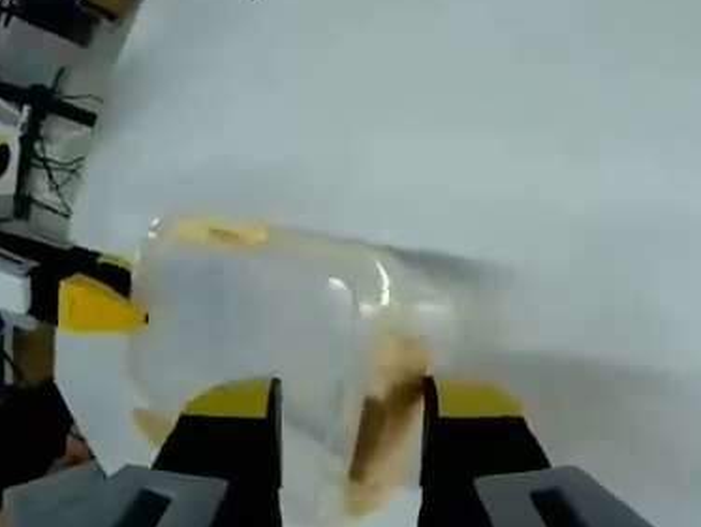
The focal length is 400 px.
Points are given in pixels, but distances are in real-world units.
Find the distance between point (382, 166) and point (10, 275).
8.2 in.
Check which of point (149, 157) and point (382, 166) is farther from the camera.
Point (149, 157).
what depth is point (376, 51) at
8.7 in.
